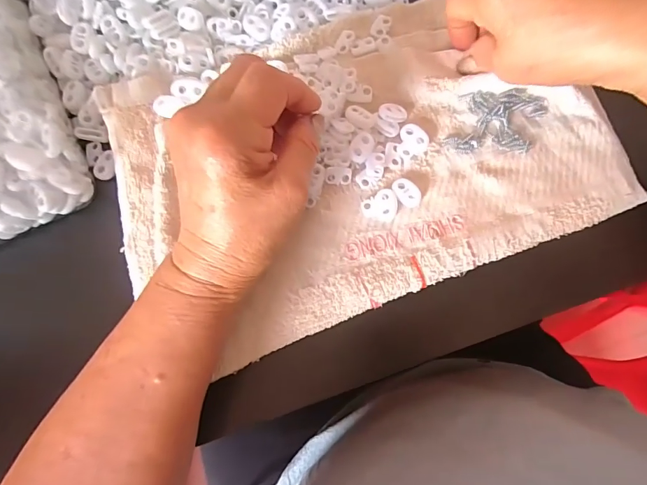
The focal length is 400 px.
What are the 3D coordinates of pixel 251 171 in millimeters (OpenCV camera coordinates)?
(-33, -33, 193)

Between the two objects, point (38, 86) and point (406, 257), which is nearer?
point (406, 257)

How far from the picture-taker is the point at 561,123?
273 mm

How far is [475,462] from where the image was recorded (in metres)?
0.230

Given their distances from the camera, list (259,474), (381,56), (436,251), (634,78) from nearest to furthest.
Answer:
(634,78), (436,251), (381,56), (259,474)

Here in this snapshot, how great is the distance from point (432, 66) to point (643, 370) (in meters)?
0.555

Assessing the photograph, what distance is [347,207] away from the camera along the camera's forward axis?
0.281 metres

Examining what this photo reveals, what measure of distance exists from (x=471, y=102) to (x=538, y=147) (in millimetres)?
58

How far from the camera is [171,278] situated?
223 millimetres

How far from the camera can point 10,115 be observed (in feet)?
0.934

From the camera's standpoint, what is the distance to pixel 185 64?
11.88 inches

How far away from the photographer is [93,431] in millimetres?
211

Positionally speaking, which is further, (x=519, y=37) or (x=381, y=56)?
(x=381, y=56)

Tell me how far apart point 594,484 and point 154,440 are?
22.3cm

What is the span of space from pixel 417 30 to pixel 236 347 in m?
0.262

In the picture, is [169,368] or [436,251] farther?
[436,251]

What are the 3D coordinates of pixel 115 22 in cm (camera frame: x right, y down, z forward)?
(-15.3, -16.4, 31.7)

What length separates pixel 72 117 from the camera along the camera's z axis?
12.68 inches

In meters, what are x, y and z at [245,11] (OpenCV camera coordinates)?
(-0.058, -0.177, 0.314)

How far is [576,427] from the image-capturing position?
0.229 m

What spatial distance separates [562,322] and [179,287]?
0.988 m

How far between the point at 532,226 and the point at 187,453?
0.827 ft

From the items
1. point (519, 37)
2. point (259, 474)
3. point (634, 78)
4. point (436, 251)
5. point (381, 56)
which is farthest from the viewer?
point (259, 474)
